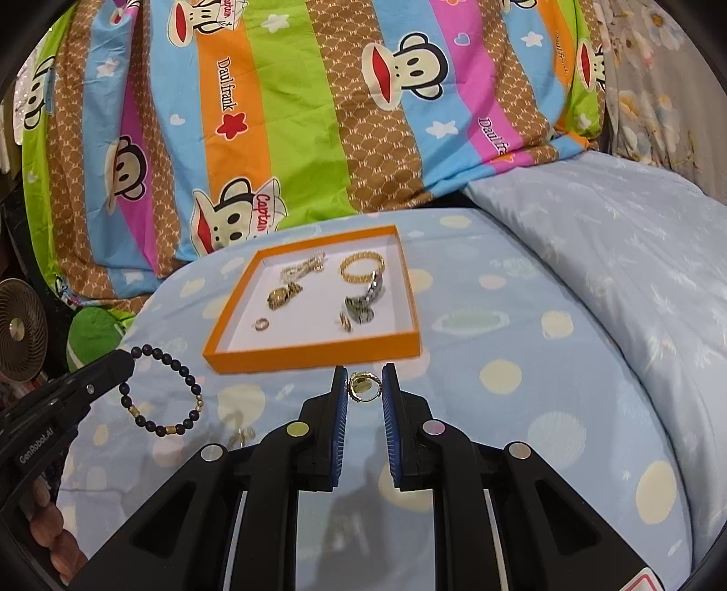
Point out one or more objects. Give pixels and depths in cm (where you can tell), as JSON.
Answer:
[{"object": "tray", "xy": [314, 352], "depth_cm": 23.3}, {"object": "gold ring", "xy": [363, 387]}, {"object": "fan", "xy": [21, 330]}, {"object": "gold chain bracelet", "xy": [361, 269]}, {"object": "watch", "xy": [359, 305], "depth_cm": 29.2}]

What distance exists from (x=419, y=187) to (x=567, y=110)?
2.093ft

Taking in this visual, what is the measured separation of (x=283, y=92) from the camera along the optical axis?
1.474ft

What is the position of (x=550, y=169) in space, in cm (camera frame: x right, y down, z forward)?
(40.2, -29.6, 46.2)

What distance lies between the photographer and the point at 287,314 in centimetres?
31.7

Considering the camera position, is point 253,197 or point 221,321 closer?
point 221,321

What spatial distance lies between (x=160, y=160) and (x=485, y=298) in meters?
0.759

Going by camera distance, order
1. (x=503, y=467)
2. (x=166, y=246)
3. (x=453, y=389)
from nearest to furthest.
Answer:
(x=503, y=467) < (x=453, y=389) < (x=166, y=246)

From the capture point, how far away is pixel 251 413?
22.1cm

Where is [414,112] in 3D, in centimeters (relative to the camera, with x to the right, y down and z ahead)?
(10.3, -40.2, 48.1)

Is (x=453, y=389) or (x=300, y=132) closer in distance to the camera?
(x=453, y=389)

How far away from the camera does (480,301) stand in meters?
0.274

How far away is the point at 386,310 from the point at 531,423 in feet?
0.584

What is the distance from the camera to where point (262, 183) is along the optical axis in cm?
49.0

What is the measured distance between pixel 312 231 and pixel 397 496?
0.423 m

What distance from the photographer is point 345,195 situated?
1.611 ft

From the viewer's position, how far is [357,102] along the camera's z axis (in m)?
0.463

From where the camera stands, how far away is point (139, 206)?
0.519 metres
